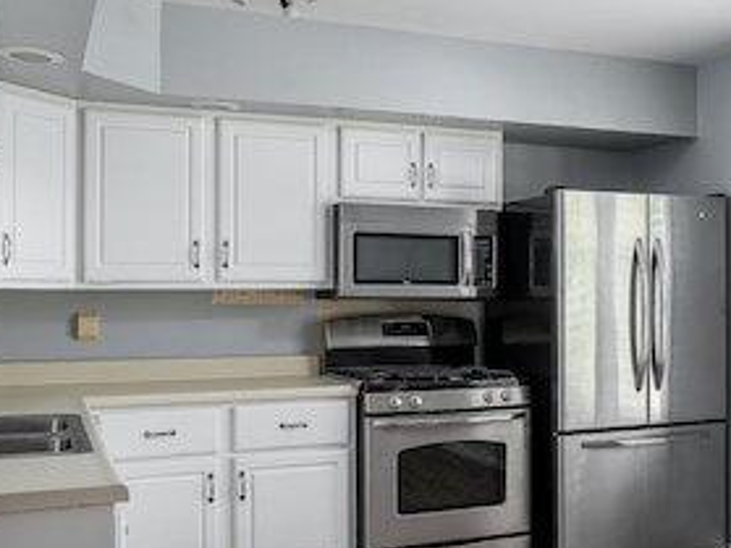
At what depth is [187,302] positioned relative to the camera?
4.55m

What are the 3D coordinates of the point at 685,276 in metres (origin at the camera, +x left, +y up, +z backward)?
(-1.47, -0.01, -4.36)

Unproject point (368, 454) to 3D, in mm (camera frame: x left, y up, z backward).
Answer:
(-18, -754, -4105)

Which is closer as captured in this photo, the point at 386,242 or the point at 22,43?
the point at 22,43

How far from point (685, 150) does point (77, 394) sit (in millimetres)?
3045

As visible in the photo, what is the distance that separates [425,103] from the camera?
14.1 feet

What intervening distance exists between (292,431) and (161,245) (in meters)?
0.94

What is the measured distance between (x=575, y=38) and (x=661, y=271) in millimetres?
1115

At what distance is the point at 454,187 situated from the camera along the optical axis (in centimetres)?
459

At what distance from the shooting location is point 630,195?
428 centimetres

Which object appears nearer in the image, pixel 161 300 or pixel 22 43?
pixel 22 43

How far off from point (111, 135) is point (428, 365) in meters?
1.76

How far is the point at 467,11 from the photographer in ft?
12.9

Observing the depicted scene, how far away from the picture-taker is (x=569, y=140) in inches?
194

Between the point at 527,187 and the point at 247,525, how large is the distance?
2246 mm

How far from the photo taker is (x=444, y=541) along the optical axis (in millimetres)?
4148

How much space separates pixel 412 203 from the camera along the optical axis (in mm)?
4516

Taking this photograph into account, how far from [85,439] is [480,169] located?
96.9 inches

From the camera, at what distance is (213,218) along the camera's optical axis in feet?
14.1

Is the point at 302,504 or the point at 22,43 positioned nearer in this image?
the point at 22,43

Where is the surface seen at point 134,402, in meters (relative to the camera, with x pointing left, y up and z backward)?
(0.86, -0.49, -3.89)
